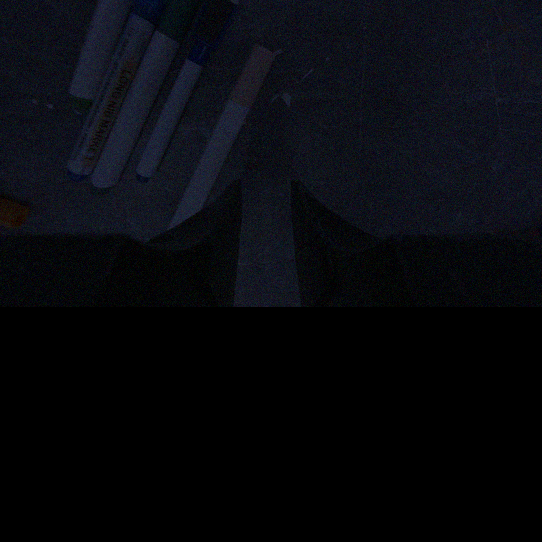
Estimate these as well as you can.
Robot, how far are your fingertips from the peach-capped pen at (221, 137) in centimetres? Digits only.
3.5
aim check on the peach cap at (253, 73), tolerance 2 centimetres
no
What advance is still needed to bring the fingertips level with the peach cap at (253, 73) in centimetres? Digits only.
4.0
